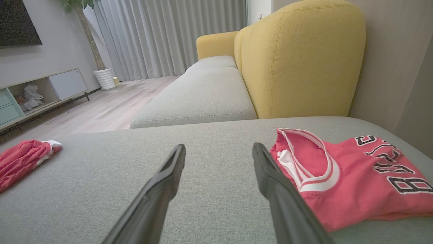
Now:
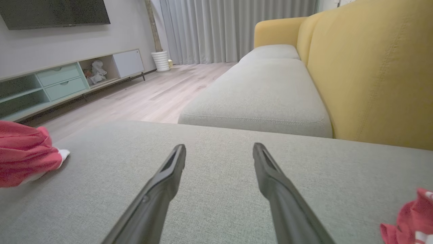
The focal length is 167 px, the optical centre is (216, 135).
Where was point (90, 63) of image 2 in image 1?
[22, 88]
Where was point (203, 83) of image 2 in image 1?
[154, 96]
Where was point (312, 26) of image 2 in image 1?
[240, 39]
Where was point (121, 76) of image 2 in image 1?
[61, 99]
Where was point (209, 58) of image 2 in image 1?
[157, 72]
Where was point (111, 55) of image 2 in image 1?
[46, 78]
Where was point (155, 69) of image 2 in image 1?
[100, 88]
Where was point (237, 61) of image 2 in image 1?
[184, 72]
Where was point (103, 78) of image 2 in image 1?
[39, 102]
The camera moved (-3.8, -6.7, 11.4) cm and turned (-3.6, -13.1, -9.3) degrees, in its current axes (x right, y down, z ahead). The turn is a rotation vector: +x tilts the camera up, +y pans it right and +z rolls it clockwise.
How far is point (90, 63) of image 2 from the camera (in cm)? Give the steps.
Match in image 1: (22, 88)
Lens distortion: too large to triangulate
Estimated depth ~ 227.2 cm
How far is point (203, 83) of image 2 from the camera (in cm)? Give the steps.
Match in image 1: (154, 96)
Lens distortion: small
Without the rotation = (154, 96) rotated by (3.6, 13.1, 9.3) degrees = (201, 81)
Shift in x = 201 - 203 = -2 px, too small to triangulate
Estimated depth ~ 231.3 cm
